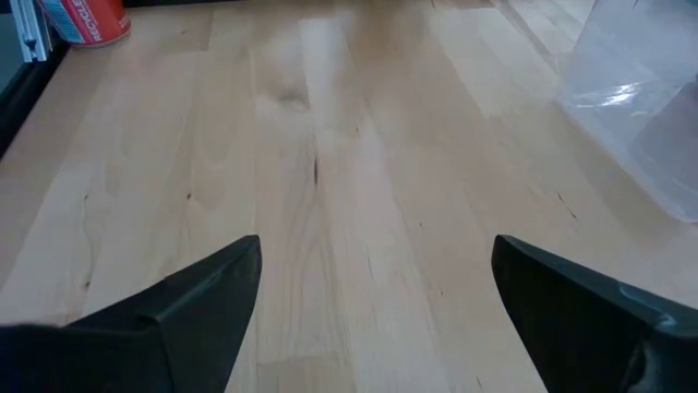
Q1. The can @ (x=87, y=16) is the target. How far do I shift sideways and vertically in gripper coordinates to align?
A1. 0.254 meters left and 0.098 meters up

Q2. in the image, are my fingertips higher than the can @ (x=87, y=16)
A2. no

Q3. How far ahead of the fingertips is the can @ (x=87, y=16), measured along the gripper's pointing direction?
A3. 0.269 meters

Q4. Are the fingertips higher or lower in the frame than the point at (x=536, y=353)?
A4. higher

